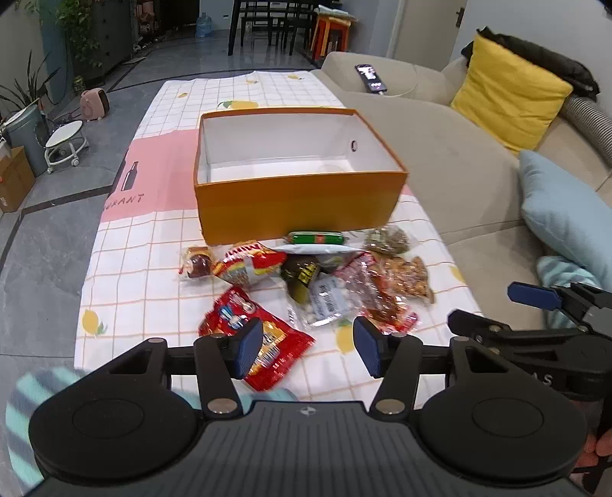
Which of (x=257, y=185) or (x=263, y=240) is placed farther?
(x=263, y=240)

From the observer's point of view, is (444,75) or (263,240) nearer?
(263,240)

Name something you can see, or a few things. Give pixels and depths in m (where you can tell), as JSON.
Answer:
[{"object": "green sausage stick", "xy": [316, 238]}, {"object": "empty orange box", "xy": [298, 205], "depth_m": 0.379}, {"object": "red flat bag", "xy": [268, 337]}, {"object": "checked tablecloth", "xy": [130, 268], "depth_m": 0.356}]

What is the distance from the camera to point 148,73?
2087mm

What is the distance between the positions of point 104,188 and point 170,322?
107.9cm

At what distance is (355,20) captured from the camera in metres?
1.96

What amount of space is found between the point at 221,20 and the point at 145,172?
188.08 inches

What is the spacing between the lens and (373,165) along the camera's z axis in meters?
0.48

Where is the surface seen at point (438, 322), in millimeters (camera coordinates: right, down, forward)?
(182, 93, 364)

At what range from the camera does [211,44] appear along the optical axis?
289.4 cm

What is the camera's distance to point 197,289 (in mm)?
354

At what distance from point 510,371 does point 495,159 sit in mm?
871

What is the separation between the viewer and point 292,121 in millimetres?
486

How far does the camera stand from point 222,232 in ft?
1.25

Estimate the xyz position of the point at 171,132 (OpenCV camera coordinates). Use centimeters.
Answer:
(-33.0, -29.8, 58.6)

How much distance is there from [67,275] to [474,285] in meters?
1.18

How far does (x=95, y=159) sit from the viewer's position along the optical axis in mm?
1139
